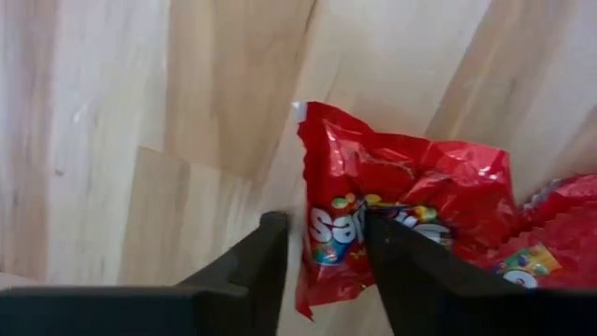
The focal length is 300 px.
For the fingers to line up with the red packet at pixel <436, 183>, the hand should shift 30 millimeters to the right.
